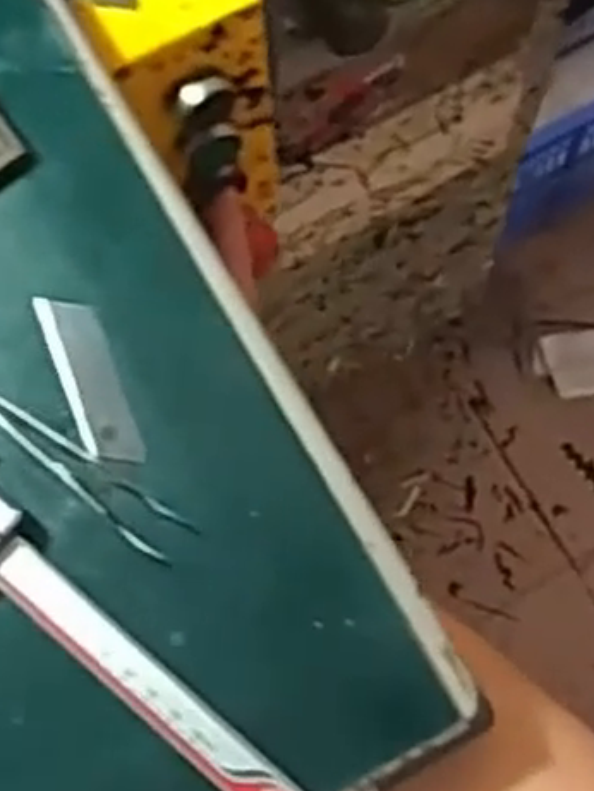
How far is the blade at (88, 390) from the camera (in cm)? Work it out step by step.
Edge pixels: (61, 300), (120, 462)
True size ≈ 5.9 cm
Size in the image = sqrt((120 - 61)^2 + (462 - 300)^2) = 172 px
Focal length ≈ 1280 px
Depth = focal length * true size / size in the image = 1280 * 5.9 / 172 = 43.9 cm
